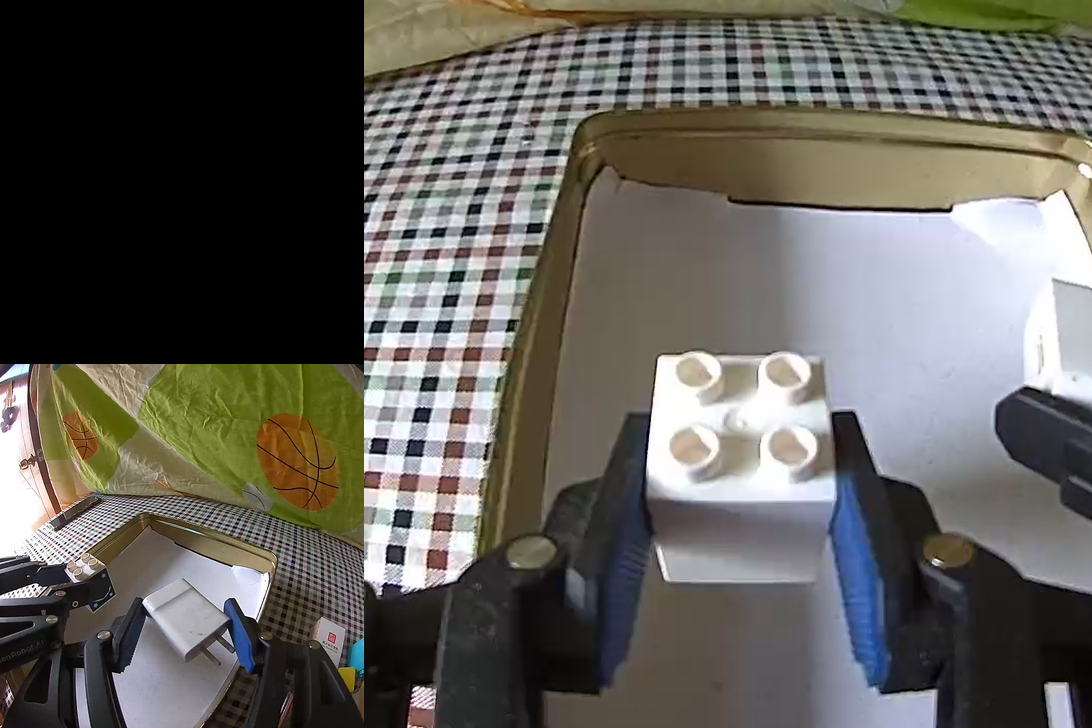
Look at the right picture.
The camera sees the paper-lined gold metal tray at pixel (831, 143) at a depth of 22.9 cm.
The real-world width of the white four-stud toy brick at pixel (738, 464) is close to 3.1 cm.
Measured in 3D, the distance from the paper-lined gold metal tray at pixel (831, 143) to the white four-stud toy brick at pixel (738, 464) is 15.5 cm.
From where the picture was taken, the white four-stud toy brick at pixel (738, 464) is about 9.9 cm away.
